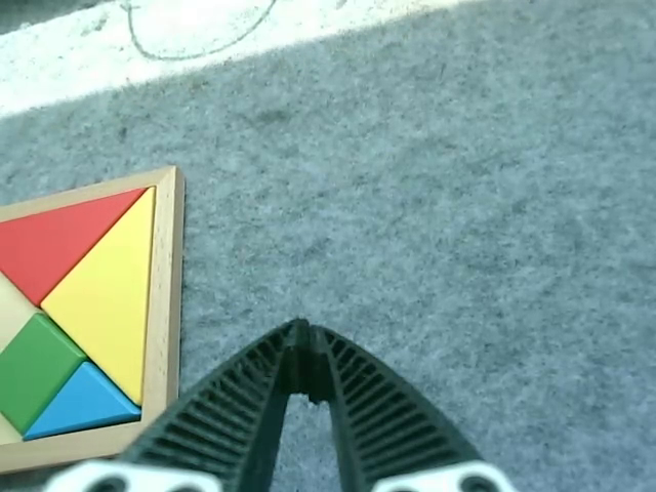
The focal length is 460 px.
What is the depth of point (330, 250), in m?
0.184
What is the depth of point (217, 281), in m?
0.190
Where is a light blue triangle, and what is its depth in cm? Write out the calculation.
Pixel: (89, 402)
Edge pixels: (72, 373), (82, 429)
Span in pixels = sqrt((82 - 72)^2 + (429 - 373)^2) = 57 px
Physical span: about 2.1 cm
Depth = focal length * physical span / span in pixels = 460 * 2.1 / 57 = 16.9 cm
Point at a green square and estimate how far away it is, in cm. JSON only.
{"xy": [42, 358], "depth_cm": 18.1}
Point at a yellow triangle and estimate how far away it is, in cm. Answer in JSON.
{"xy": [98, 302], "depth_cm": 18.6}
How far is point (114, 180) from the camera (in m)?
0.214
